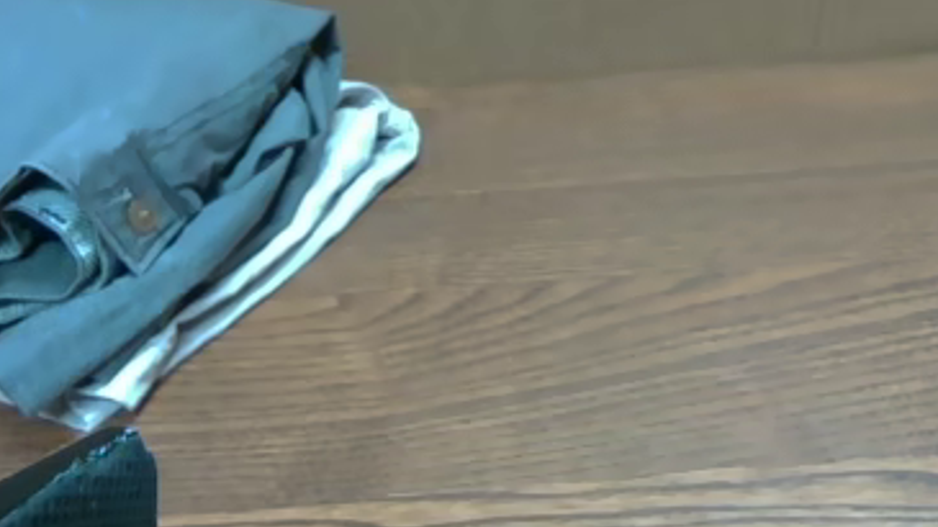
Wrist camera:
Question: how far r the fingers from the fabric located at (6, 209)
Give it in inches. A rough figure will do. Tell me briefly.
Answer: About 12 inches from the fabric located at (6, 209).

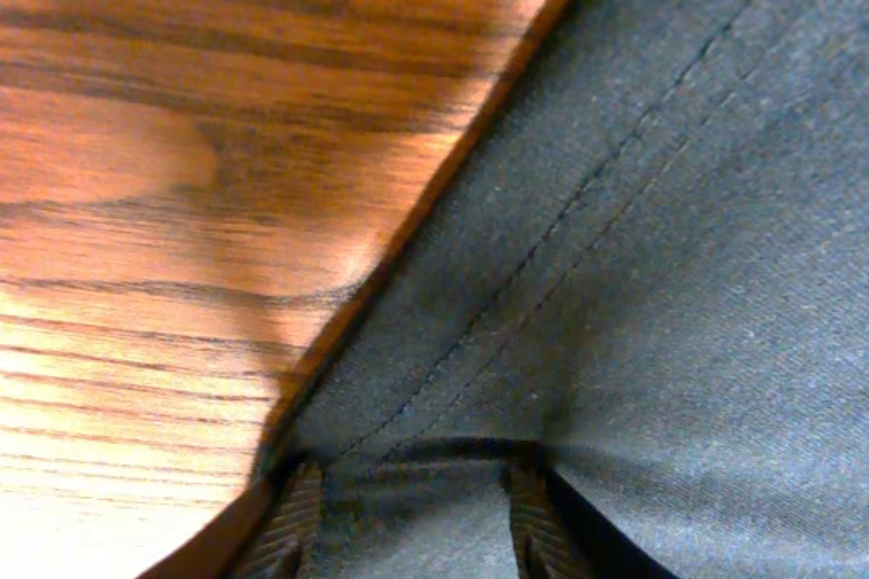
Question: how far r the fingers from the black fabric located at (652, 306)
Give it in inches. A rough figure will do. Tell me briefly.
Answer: About 2 inches from the black fabric.

